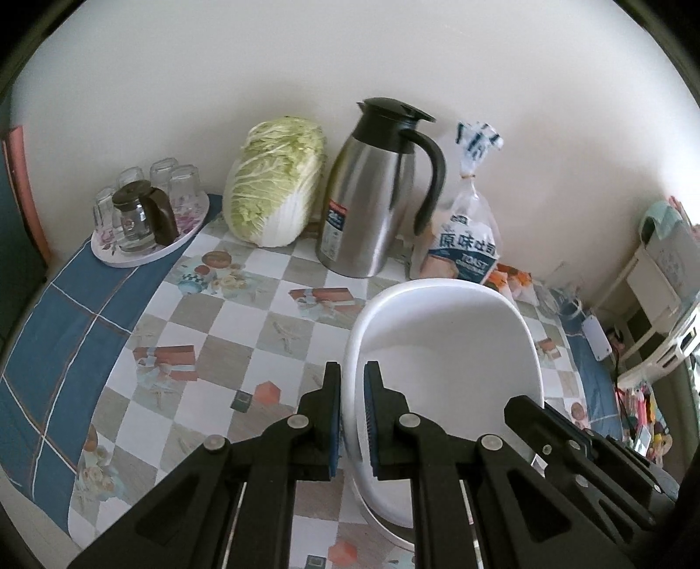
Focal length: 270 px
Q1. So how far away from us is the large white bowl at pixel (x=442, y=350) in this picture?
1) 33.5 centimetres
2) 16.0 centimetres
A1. 2

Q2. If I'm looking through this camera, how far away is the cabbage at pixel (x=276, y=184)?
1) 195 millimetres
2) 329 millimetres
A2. 2

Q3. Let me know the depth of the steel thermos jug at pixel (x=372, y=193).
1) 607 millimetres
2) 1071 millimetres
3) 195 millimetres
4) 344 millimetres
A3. 4

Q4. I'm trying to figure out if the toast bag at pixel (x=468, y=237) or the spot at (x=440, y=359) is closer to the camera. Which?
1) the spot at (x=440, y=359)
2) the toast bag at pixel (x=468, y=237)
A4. 1

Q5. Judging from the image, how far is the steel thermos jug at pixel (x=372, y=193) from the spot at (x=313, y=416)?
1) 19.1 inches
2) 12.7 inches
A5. 2

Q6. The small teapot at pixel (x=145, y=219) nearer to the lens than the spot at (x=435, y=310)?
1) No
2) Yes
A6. 1

